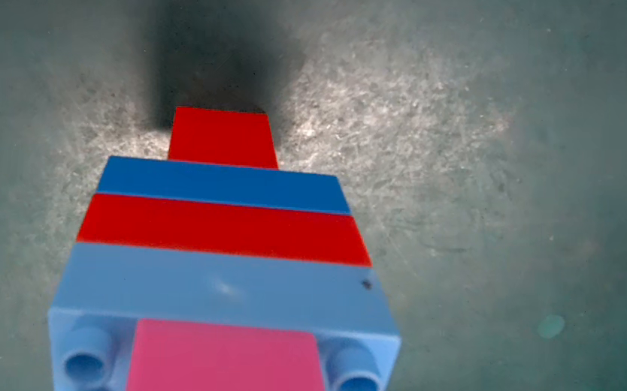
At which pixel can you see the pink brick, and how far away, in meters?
(225, 389), 0.078 meters

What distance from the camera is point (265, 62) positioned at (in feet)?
0.533

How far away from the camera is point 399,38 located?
16.6cm

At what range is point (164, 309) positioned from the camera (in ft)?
0.285

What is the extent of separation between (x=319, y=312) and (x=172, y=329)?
27mm

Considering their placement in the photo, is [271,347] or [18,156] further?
[18,156]

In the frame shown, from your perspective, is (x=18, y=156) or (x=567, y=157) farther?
(x=567, y=157)

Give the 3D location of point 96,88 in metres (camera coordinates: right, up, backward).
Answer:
(-0.072, 0.034, -0.156)

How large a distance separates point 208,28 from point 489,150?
0.104 m

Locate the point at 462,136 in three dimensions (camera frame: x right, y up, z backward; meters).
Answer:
(0.048, 0.019, -0.186)

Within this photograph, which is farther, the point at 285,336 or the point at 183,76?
the point at 183,76

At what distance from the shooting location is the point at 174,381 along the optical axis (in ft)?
0.252

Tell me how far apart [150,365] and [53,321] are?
21 mm

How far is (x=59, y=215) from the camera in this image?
175mm

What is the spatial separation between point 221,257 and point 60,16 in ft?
0.323

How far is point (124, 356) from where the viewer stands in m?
0.087

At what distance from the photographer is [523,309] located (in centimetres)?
22.7

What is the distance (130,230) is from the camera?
0.101 meters
